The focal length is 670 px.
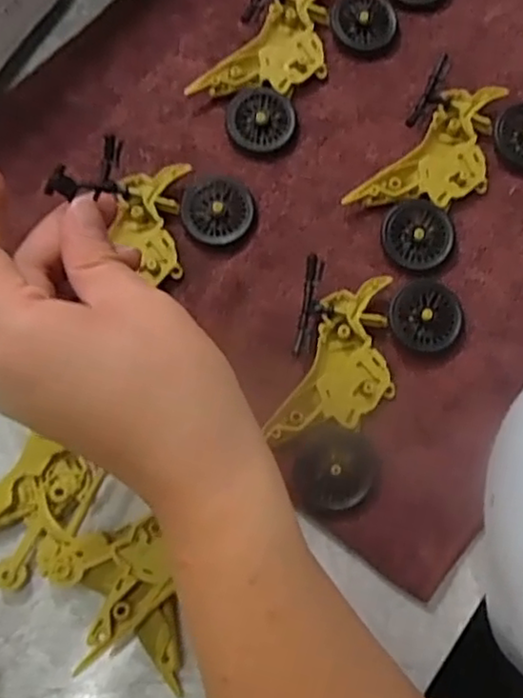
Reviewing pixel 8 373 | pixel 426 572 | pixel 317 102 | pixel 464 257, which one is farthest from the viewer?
pixel 317 102

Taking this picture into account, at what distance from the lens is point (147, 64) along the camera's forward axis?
391 millimetres

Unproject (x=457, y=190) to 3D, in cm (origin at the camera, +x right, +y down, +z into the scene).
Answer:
(10.5, -8.4, 34.6)

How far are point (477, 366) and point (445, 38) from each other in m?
0.195

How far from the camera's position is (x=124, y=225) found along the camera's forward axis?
0.355 metres

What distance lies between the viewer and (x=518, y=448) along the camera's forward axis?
0.812 feet

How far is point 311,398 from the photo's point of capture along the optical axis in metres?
0.318

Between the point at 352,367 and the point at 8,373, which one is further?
the point at 352,367

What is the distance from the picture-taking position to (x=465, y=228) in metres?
0.344

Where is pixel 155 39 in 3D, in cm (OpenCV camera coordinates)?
(-5.7, -17.5, 39.4)

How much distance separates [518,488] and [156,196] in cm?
22.9

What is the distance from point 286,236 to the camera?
35.1 cm

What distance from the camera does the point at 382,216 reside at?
1.130 feet

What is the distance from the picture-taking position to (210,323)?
1.126ft

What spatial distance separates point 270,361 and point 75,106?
182 millimetres

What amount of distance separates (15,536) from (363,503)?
6.43 inches

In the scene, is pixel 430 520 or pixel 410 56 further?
pixel 410 56

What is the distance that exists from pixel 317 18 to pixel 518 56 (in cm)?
11.7

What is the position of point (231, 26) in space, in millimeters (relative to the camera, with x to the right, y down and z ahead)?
(-15, -185, 393)

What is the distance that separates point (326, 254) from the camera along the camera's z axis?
0.344 m

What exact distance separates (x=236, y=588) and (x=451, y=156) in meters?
0.251

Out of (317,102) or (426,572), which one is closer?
(426,572)

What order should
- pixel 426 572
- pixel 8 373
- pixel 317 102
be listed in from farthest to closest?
pixel 317 102 > pixel 426 572 > pixel 8 373
